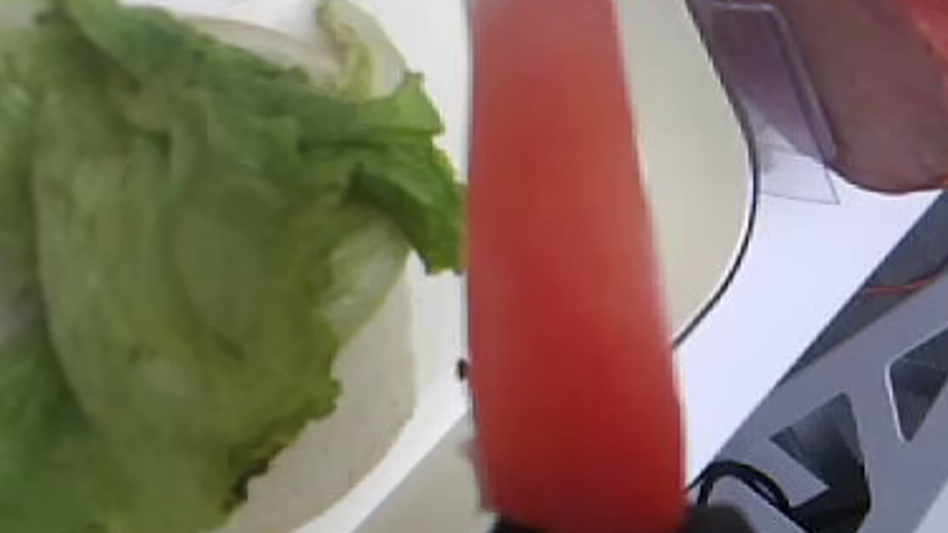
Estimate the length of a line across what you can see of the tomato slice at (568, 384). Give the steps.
Real size ≈ 1.6 cm
Edge pixels: (474, 393), (673, 376)
Size in pixels = sqrt((673 - 474)^2 + (393 - 376)^2) = 200 px
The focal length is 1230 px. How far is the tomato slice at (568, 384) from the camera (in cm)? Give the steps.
Distance from the camera = focal length * real size / size in pixels = 1230 * 1.6 / 200 = 9.8 cm
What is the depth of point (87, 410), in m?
0.17
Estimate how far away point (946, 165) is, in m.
0.24
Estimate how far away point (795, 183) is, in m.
0.28
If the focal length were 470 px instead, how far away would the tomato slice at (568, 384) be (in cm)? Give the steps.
Distance from the camera = focal length * real size / size in pixels = 470 * 1.6 / 200 = 3.8 cm
